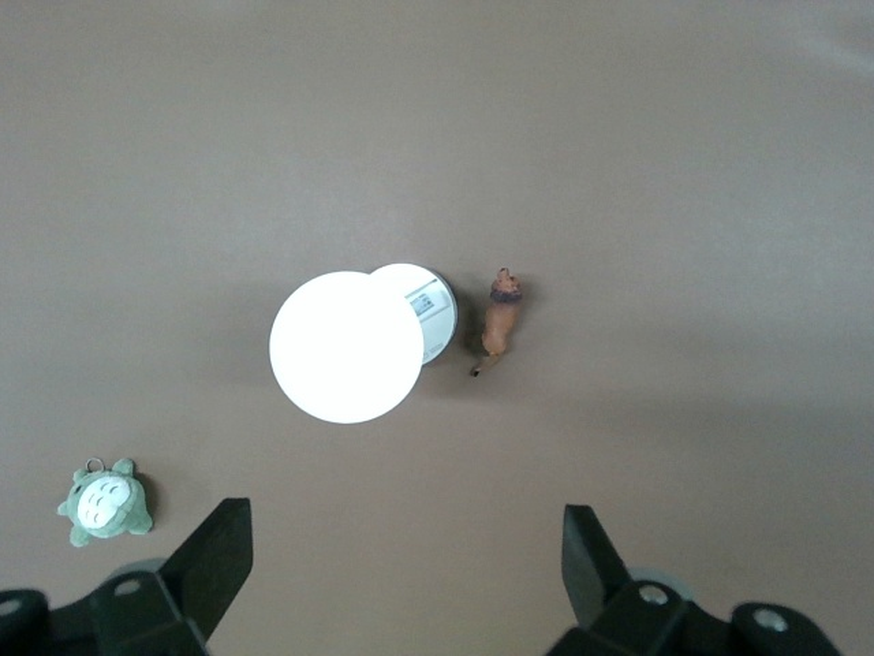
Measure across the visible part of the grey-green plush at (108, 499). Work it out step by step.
True size ~ 11.3 cm
Opposite edges: (57, 510), (145, 492)
Apparent size = sqrt((145 - 57)**2 + (510 - 492)**2) = 90 px
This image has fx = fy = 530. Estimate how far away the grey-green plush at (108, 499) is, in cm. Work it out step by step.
Depth = focal length * true size / apparent size = 530 * 11.3 / 90 = 66.5 cm
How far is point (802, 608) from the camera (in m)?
0.602
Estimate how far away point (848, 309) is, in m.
0.564
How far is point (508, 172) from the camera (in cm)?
59.0
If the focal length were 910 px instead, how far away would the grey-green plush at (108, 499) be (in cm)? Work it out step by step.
Depth = focal length * true size / apparent size = 910 * 11.3 / 90 = 114.3 cm
